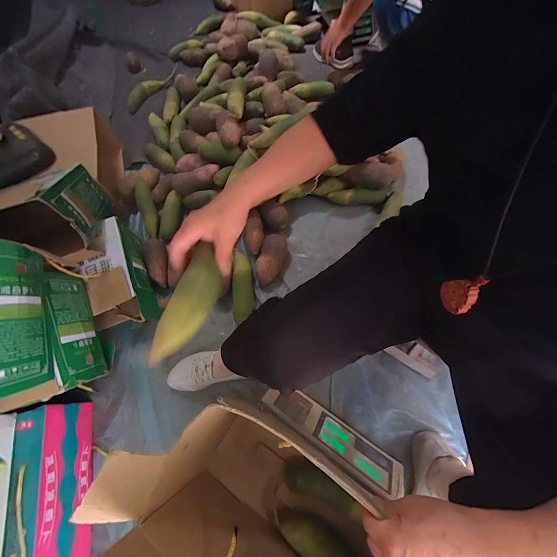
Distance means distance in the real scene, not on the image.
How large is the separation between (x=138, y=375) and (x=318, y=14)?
1.89 m

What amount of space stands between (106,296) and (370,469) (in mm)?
753

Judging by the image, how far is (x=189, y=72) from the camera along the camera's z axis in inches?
48.12

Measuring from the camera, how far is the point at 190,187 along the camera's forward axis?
855mm

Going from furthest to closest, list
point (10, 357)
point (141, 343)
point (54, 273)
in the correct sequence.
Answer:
1. point (141, 343)
2. point (54, 273)
3. point (10, 357)

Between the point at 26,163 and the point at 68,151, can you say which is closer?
the point at 26,163

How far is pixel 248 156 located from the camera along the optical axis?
31.34 inches

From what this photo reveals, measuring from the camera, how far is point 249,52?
1245 millimetres

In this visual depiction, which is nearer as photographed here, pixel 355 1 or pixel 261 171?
pixel 261 171

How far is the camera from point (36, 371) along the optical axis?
18.48 inches

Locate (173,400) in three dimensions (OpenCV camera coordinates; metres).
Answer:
(-0.281, 0.326, 0.687)

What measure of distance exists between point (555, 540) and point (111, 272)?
83.8cm

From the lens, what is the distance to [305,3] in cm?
133.7

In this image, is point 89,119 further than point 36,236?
Yes

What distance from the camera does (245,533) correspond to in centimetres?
40.0

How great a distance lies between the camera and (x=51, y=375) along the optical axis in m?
0.50

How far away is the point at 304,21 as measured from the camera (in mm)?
1341

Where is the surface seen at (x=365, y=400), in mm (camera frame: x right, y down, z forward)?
(217, 303, 639)

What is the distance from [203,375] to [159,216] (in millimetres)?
607

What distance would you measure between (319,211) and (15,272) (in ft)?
2.52

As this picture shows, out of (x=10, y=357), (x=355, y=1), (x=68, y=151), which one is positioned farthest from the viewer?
(x=68, y=151)

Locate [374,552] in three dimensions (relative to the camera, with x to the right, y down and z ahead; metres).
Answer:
(0.103, 0.293, 0.275)

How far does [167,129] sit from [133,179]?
0.915ft
